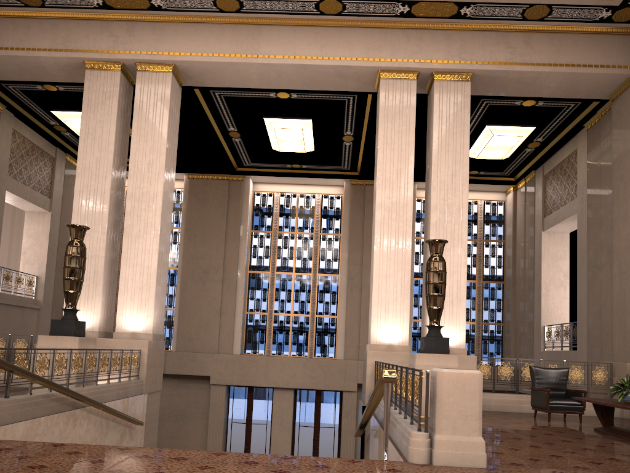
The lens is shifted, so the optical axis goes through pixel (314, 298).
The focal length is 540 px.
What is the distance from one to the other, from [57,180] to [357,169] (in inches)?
346

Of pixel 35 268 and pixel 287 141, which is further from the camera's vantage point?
pixel 35 268

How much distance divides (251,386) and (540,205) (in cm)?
991

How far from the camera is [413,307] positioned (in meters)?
17.4

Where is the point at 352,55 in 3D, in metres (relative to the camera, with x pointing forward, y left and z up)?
(10.34, -0.71, 4.63)

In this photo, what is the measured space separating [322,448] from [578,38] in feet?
40.4

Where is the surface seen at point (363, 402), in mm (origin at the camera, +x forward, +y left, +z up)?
(10129, -903, -1936)

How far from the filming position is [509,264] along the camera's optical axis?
55.6 ft

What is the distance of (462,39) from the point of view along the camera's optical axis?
1031 centimetres

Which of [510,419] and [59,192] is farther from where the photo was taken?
[59,192]

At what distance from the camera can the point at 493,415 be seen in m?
8.92

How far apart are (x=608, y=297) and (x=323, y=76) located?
7.28m

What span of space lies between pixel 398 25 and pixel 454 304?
542cm

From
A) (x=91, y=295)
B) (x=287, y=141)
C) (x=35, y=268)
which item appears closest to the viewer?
(x=91, y=295)

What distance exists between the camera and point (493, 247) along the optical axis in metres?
17.5

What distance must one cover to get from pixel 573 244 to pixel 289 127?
33.3 feet

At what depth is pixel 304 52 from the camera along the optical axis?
10.4 m

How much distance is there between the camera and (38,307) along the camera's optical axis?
1496cm

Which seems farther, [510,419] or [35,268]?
[35,268]

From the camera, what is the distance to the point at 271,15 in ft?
33.9

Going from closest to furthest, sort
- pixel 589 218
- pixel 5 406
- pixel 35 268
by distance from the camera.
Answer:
pixel 5 406 → pixel 589 218 → pixel 35 268

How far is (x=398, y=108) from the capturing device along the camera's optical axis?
409 inches

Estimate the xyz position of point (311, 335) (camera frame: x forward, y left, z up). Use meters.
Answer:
(17.34, 0.13, -1.17)
